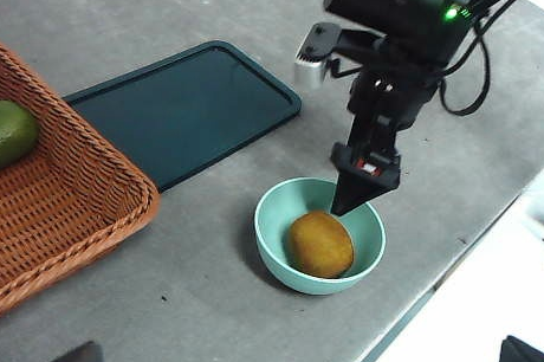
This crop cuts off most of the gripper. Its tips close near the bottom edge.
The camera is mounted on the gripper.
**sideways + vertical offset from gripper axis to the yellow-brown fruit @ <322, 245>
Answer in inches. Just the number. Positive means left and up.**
(-0.6, -4.5)

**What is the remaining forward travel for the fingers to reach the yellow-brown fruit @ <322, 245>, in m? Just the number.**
0.339

